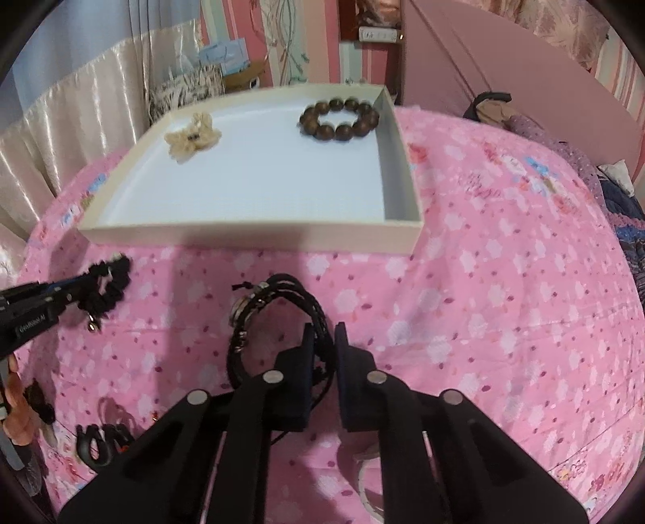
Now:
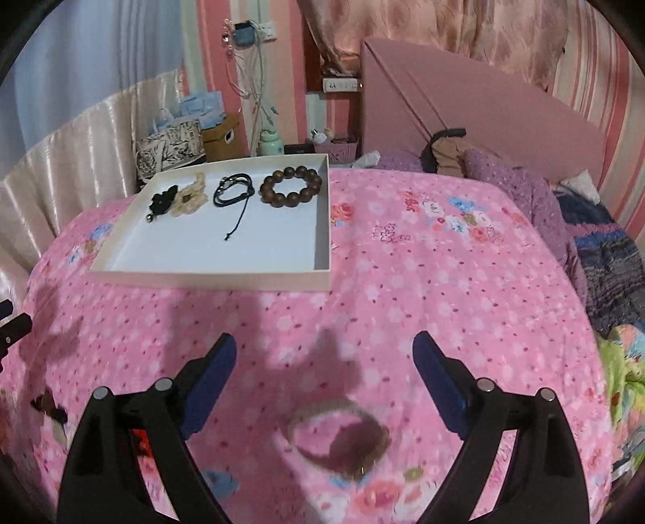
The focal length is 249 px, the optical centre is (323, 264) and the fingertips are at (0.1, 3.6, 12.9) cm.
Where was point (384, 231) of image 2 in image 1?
[469, 181]
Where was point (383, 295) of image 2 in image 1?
[480, 266]
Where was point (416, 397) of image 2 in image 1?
[516, 411]
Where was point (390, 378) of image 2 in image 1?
[490, 386]
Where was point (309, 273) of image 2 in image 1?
[386, 225]
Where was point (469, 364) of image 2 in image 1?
[566, 365]
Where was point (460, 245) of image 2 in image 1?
[549, 212]
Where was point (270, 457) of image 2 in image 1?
[319, 502]
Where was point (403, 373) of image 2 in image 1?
[505, 378]
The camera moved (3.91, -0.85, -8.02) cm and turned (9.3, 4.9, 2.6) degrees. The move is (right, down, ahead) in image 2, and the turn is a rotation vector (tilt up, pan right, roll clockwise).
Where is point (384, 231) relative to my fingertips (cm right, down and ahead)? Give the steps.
Same point in image 1: (469, 181)
Lens distortion: too large to triangulate
Depth ≈ 28.8 cm
Right of the camera ≈ 7.3 cm
Down from the camera ≈ -4.0 cm
Offset = (right, down, depth) - fingertips = (7.3, -4.0, 28.8) - (0.1, 3.6, 12.9) = (7.2, -7.6, 15.9) cm
Would the fingertips close on that exact spot? no
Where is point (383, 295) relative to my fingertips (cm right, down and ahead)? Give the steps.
Same point in image 1: (480, 266)
Lens distortion: too large to triangulate
Depth ≈ 23.5 cm
Right of the camera ≈ 5.8 cm
Down from the camera ≈ 3.0 cm
Offset = (right, down, depth) - fingertips = (5.8, 3.0, 23.5) - (0.1, 3.6, 12.9) = (5.7, -0.6, 10.6) cm
Would the fingertips close on that exact spot? no
